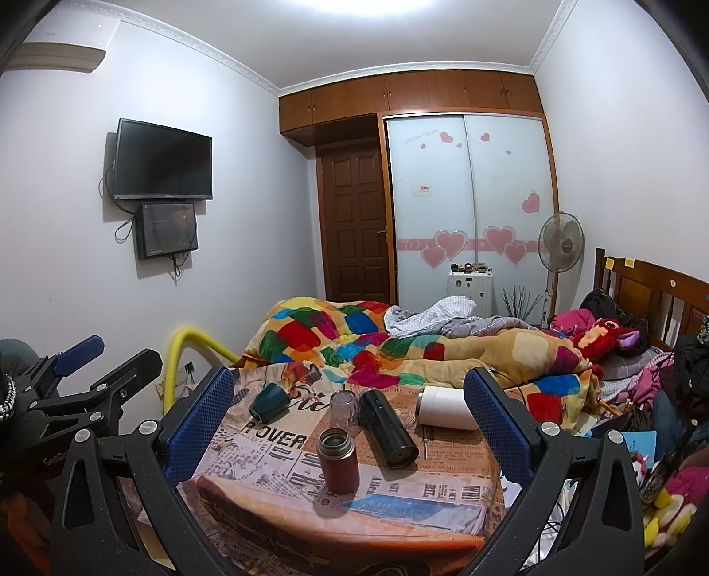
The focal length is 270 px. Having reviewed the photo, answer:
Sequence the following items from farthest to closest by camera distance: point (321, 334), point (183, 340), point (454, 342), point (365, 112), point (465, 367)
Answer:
point (365, 112)
point (183, 340)
point (321, 334)
point (454, 342)
point (465, 367)

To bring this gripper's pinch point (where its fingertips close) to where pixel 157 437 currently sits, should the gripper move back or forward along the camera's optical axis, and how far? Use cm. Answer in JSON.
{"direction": "back", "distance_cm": 6.1}

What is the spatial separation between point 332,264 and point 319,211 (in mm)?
651

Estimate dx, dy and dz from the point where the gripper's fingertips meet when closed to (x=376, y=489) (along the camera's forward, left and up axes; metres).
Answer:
(0.246, -0.051, -0.296)

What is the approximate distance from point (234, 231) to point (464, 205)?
1.851m

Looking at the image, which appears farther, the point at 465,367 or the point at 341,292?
the point at 341,292

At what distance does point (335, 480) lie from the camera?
1.180 ft

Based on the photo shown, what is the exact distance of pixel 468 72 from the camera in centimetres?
168.6

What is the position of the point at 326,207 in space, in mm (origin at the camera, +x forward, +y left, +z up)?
(3103, 231, 1000)

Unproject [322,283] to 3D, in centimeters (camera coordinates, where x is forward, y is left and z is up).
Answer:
(334.5, 28.9, 11.3)

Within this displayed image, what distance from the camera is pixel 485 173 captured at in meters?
1.934

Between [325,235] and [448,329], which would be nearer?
[448,329]

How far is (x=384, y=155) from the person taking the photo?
2.154 metres

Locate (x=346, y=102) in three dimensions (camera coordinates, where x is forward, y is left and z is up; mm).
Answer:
(2114, -6, 1784)

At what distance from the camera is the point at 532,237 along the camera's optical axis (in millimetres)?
1908

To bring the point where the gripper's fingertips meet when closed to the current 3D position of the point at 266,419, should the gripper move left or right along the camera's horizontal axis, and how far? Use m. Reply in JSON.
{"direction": "left", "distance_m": 0.185}

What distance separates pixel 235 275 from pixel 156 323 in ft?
2.547

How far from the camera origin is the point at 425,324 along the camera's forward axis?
3.964 ft

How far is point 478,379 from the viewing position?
10.5cm

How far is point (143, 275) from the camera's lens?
45.65 inches

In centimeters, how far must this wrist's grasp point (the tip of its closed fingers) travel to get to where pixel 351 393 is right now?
44.5

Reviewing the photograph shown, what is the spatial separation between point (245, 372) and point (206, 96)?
185.0 cm

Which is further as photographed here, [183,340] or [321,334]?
[183,340]

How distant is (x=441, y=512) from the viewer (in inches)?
12.00

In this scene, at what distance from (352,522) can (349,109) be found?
2740 mm

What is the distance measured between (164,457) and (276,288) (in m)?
2.494

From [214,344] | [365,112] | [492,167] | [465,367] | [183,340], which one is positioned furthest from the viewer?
[365,112]
